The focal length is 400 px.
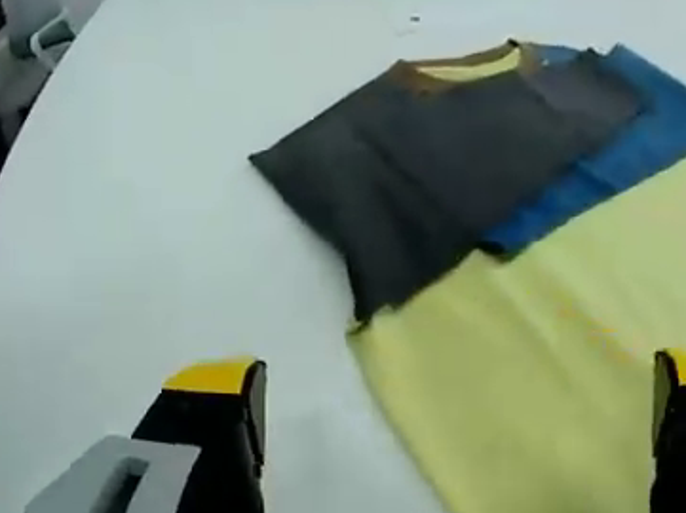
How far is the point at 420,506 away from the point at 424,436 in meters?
0.030

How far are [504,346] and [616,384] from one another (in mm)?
55

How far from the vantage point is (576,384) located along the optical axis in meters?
0.147

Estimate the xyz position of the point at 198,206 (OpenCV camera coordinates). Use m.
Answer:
(-0.092, -0.027, 0.241)

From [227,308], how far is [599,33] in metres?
0.453

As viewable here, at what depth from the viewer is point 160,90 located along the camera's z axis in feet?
1.113

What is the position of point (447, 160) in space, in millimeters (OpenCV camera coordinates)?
(61, -57, 228)

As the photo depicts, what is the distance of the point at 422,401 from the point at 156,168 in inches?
9.22

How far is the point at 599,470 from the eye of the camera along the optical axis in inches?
4.88

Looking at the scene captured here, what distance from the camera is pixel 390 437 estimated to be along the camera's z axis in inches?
6.01

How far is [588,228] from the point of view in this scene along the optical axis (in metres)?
0.189

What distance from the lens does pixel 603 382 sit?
0.144m

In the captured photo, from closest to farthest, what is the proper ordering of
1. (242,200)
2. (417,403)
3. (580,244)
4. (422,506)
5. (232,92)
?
1. (422,506)
2. (417,403)
3. (580,244)
4. (242,200)
5. (232,92)

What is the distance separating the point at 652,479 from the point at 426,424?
0.333 feet

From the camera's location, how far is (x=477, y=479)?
0.445 feet

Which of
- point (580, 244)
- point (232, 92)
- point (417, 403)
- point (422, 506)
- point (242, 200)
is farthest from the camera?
point (232, 92)

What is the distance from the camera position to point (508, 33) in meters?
0.336

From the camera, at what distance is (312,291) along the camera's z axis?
0.197 metres

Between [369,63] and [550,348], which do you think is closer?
[550,348]

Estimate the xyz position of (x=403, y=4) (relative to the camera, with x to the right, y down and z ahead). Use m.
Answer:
(0.059, -0.289, 0.397)

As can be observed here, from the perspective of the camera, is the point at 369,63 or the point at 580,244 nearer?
the point at 580,244

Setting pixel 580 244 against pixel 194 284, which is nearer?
pixel 580 244

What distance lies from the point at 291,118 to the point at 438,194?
13.1 centimetres
